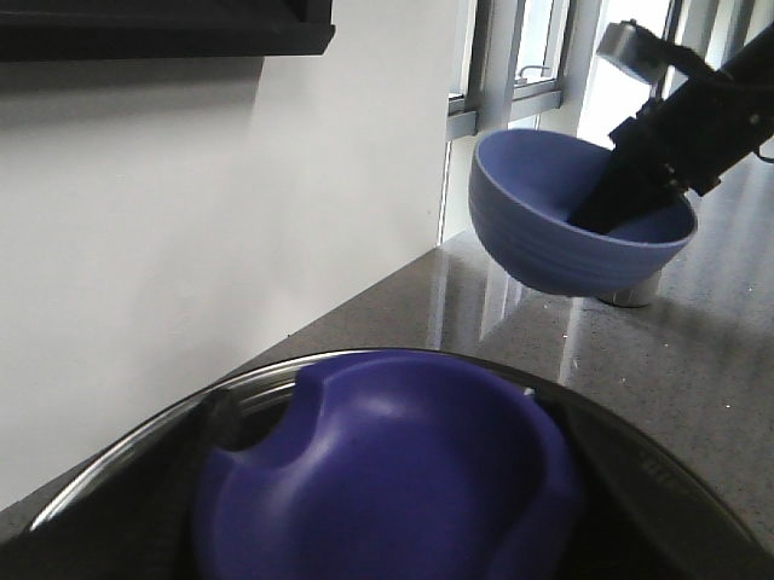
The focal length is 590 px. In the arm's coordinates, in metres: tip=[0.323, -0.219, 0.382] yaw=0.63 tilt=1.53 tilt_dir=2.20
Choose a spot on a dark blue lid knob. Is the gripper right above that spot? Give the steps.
Dark blue lid knob: at (387, 471)
Where the gripper would land: (385, 434)
Gap right in the image ≈ -0.001 m
Gap up in the image ≈ -0.019 m
Image right, in the arm's axes = (cos(yaw), sin(yaw)) = (cos(0.63), sin(0.63)) = (0.808, 0.589)
Image up, in the arm's axes = (-sin(yaw), cos(yaw)) = (-0.589, 0.808)
Move = gap right × image right + gap up × image up = -0.001 × (0.808, 0.589) + (-0.019) × (-0.589, 0.808) = (0.010, -0.016) m
New position = tip + move = (0.323, -0.219) + (0.010, -0.016) = (0.333, -0.235) m
Distance to move = √(0.010² + (-0.016)²) = 0.019 m
Lined up (within 0.02 m)? 0.019 < 0.02, so yes
